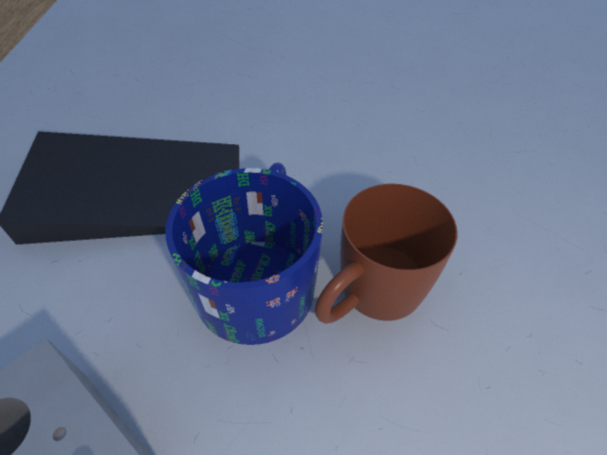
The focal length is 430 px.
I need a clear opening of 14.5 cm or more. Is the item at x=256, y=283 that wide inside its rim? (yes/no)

No.

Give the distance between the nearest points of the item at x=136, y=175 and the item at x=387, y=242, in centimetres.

About 9.7 cm.

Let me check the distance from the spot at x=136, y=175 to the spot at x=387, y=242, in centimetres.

About 23.3 cm.

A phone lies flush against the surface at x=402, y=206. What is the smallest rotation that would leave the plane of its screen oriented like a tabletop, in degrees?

About 88°.

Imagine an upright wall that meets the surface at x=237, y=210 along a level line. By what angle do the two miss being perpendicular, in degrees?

About 88°.

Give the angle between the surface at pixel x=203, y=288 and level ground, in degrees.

About 89°.

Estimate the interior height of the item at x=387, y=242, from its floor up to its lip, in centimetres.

About 6.8 cm.

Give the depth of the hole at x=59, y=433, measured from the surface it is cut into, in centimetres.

About 0.4 cm.

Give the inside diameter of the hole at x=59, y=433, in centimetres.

About 0.7 cm.

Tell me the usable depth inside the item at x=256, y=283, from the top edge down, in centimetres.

About 7.7 cm.

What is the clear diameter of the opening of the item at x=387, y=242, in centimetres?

About 7.2 cm.

